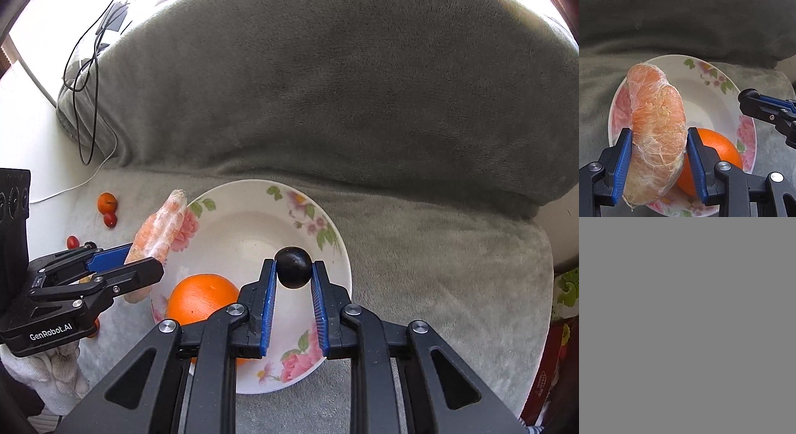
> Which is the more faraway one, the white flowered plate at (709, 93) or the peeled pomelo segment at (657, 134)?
The white flowered plate
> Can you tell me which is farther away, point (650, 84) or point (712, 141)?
Point (712, 141)
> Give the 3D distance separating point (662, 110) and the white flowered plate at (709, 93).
Roughly 12.4 cm
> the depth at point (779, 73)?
Roughly 38.8 cm
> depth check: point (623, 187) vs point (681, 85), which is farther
Point (681, 85)
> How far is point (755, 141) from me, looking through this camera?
Roughly 21.7 cm
